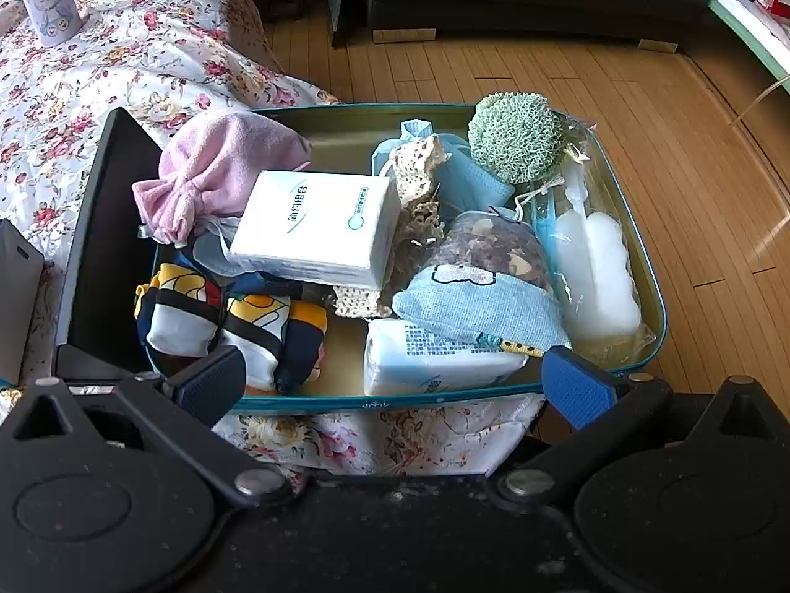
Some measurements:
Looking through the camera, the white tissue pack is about 20.3 cm away.
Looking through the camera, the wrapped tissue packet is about 19.4 cm away.
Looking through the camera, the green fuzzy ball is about 26.5 cm away.
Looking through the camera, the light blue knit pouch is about 18.9 cm away.
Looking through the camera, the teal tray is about 25.1 cm away.
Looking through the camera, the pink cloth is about 22.7 cm away.
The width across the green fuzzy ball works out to 6.1 cm.
